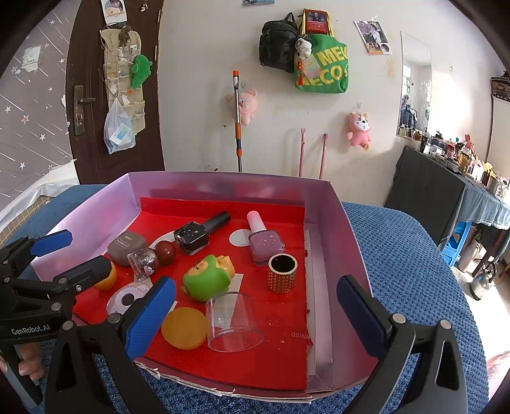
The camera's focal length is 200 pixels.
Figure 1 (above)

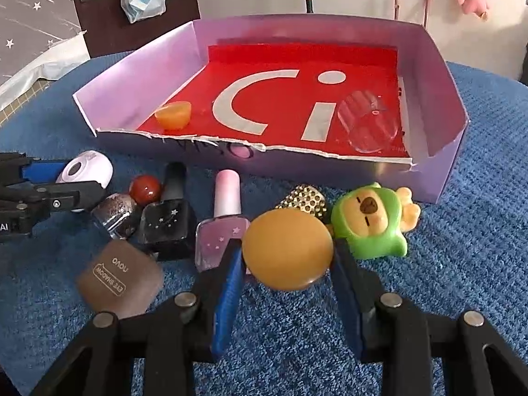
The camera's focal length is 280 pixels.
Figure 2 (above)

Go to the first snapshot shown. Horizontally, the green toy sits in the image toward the left.
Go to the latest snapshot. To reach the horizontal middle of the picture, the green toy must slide left.
